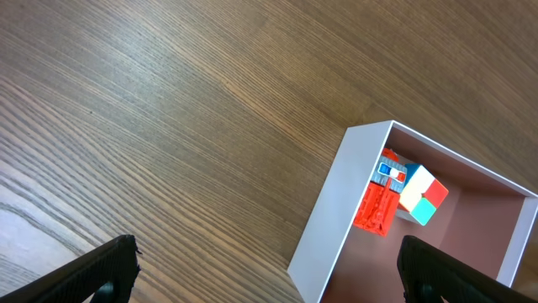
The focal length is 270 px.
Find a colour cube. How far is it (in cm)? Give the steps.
Pixel: (423, 194)
Endpoints: (418, 222), (428, 171)
Size in the image = √((428 − 418)² + (222 − 171)²) = 52 px
Physical size ≈ 5.9 cm
Distance = focal length × physical size / size in the image = 270 × 5.9 / 52 = 30.6 cm
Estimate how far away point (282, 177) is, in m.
0.325
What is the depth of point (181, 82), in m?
0.305
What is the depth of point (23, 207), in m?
0.278
